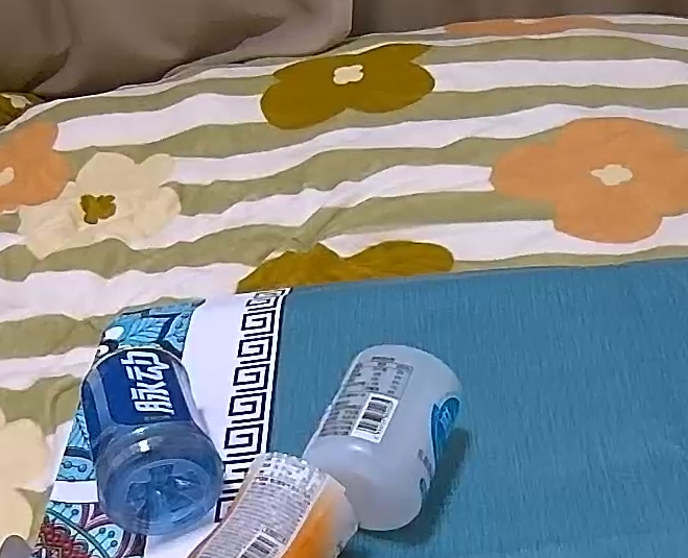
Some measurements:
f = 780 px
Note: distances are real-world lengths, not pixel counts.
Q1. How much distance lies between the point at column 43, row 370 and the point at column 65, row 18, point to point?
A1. 94.7 cm

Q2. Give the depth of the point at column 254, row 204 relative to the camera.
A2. 100.4 cm

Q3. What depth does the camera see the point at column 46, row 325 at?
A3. 87.2 cm

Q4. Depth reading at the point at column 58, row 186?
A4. 114.6 cm

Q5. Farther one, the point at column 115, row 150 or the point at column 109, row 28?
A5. The point at column 109, row 28

